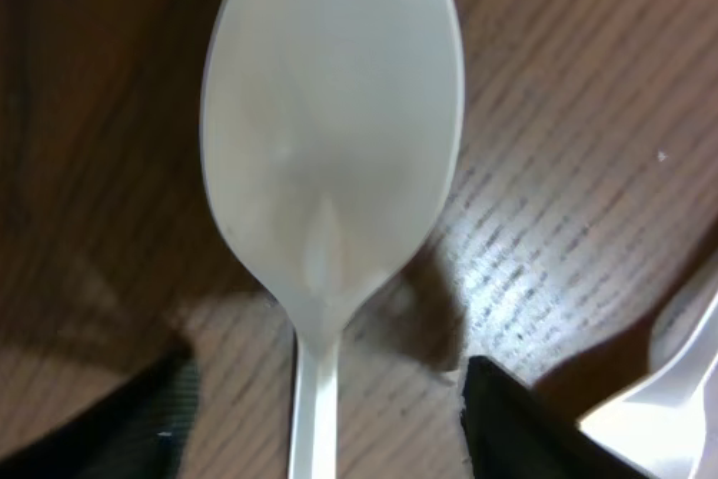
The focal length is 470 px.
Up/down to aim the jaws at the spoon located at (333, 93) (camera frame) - up
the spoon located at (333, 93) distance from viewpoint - 7.5 centimeters
